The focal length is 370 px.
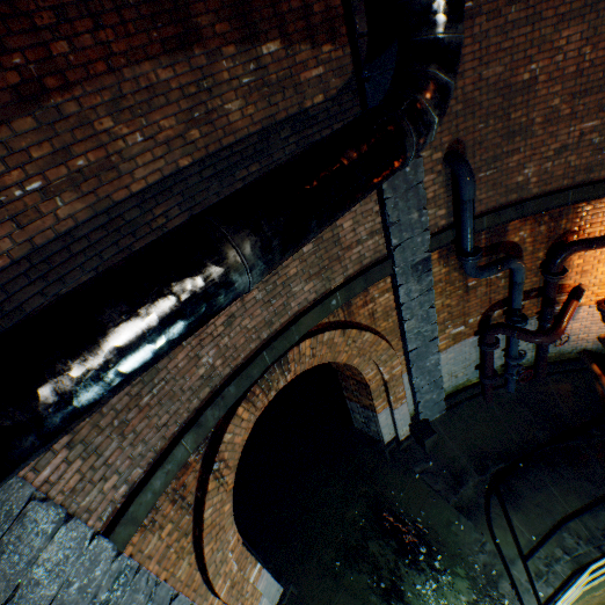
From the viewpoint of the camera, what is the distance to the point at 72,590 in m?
3.19

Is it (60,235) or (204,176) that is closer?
(60,235)

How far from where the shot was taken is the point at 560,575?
6.33 meters

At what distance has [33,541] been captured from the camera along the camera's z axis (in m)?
2.89

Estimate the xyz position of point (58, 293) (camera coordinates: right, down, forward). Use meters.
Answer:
(-1.97, -0.08, 2.99)

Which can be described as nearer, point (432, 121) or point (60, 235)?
point (60, 235)

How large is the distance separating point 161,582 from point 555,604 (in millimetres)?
5059

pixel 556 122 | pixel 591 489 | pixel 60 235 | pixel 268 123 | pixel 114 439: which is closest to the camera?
pixel 60 235

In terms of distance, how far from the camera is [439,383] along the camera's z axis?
7.76 meters

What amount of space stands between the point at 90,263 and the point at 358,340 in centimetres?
412

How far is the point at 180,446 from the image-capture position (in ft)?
13.7

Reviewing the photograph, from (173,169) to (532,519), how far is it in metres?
8.22

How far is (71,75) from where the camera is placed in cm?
269

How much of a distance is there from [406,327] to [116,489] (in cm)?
474

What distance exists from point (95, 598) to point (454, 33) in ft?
19.5

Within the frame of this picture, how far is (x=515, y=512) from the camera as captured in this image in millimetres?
7111

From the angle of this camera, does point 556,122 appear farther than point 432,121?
Yes

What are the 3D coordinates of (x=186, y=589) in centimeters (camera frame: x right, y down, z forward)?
(-140, 342, 469)

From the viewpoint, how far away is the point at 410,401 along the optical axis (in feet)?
26.3

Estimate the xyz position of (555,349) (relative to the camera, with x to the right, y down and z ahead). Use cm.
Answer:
(549, 98, 814)

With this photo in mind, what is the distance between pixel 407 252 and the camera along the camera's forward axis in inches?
221

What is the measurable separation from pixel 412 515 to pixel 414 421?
174 cm

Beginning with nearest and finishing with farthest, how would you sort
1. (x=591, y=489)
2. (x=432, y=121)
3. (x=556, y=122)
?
(x=432, y=121)
(x=556, y=122)
(x=591, y=489)
